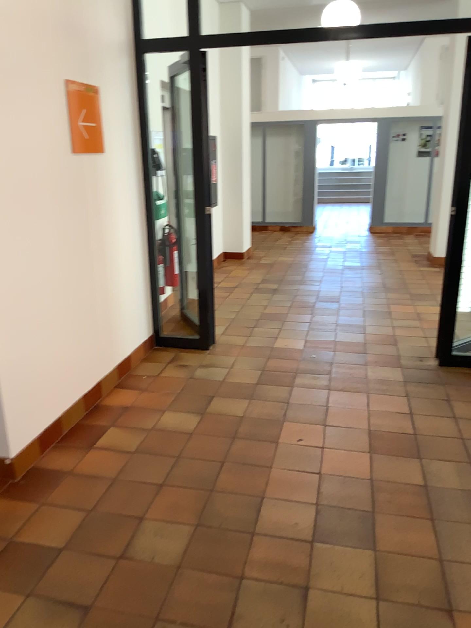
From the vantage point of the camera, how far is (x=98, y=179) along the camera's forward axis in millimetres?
3432

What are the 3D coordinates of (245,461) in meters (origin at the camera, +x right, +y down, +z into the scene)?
(0.06, 0.82, 2.77)

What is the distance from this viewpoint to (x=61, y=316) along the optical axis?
3064mm

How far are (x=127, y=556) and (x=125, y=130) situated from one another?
9.38 feet

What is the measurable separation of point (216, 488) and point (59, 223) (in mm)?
1700

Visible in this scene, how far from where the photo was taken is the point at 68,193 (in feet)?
10.1

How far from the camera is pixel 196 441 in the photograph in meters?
2.97

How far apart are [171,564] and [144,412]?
1.35 meters

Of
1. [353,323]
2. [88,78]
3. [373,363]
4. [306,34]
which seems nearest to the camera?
[88,78]

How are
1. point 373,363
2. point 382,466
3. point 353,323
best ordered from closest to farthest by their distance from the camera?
point 382,466 < point 373,363 < point 353,323

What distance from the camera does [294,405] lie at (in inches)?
134

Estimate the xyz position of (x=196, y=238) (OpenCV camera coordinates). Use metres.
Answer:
(-0.30, -0.55, 4.11)

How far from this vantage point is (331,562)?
2.07 meters

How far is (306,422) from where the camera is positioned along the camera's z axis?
3.18 meters

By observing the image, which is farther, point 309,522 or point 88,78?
point 88,78

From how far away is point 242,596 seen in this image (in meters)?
1.92

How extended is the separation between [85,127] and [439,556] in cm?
295

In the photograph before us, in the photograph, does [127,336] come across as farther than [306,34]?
Yes

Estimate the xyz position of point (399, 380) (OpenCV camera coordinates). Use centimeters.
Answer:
(119, 52, 373)

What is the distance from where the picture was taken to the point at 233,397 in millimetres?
3525

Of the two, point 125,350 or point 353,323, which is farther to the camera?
point 353,323

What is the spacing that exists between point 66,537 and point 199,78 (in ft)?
10.4

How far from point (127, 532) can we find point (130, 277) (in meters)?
2.20
